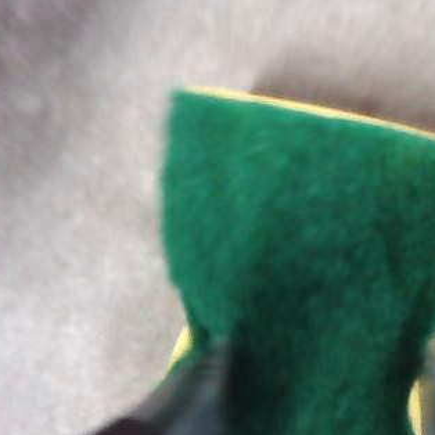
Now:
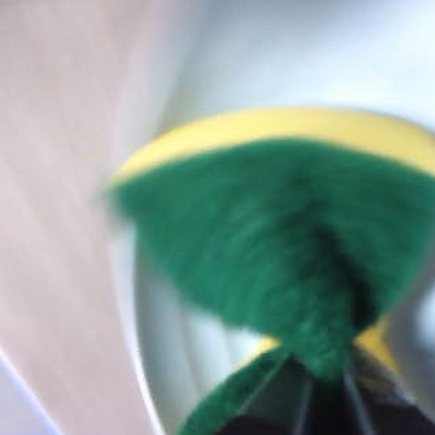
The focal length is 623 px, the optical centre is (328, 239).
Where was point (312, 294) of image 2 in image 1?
moved
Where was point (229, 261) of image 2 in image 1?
moved
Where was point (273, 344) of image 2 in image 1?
moved
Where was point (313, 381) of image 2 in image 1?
on the gripper
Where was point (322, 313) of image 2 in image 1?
moved
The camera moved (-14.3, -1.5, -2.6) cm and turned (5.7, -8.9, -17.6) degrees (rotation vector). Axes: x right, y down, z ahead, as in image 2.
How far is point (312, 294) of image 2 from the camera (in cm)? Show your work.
Same point in image 1: it moved, so can't triangulate
Depth by eye ≈ 15.5 cm
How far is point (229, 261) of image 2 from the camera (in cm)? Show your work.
Same point in image 1: it moved, so can't triangulate
Depth by eye ≈ 17.7 cm
